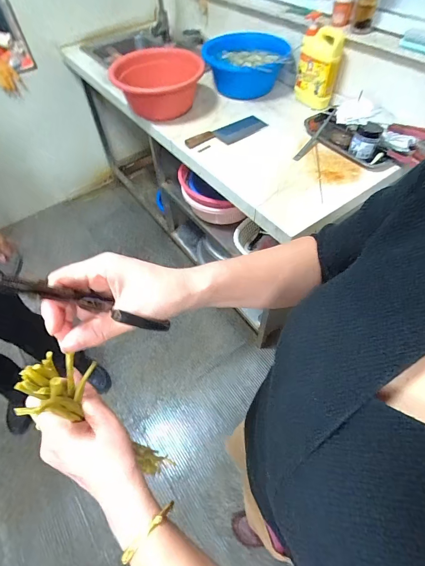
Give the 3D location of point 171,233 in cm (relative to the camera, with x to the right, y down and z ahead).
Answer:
(-22.6, -27.1, 169.0)

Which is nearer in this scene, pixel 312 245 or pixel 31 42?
pixel 312 245

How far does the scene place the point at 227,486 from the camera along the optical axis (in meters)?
1.165

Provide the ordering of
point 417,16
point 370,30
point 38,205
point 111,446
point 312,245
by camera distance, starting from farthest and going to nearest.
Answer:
point 38,205
point 370,30
point 417,16
point 312,245
point 111,446

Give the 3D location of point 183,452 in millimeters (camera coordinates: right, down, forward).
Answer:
(-115, 680, 1237)

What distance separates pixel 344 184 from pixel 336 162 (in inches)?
3.58

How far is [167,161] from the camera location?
4.738 ft

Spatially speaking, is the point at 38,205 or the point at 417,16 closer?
the point at 417,16

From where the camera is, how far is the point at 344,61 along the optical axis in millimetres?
958

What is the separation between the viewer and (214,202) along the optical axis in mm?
1127

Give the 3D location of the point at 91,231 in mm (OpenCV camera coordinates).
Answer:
(-832, -354, 2129)

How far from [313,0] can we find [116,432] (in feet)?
4.716

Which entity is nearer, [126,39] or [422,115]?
[422,115]

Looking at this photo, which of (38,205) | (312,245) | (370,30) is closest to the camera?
(312,245)

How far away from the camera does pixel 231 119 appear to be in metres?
1.180

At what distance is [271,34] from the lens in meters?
1.183

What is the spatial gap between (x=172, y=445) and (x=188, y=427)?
90 millimetres

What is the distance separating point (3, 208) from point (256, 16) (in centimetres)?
176.1

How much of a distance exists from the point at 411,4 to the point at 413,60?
165 millimetres

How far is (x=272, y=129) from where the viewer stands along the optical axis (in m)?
1.071

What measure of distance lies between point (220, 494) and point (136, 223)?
144.8cm

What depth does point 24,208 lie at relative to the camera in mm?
2024

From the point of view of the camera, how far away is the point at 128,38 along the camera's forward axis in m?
1.454
